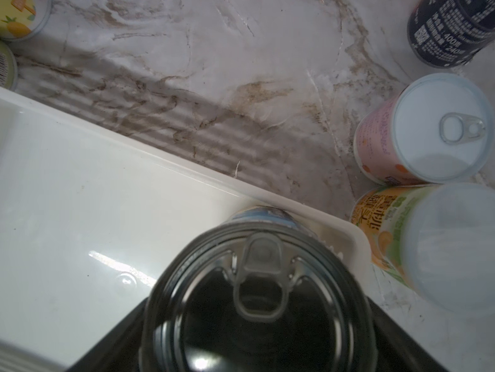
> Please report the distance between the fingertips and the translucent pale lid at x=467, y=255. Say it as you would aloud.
Thirteen centimetres.
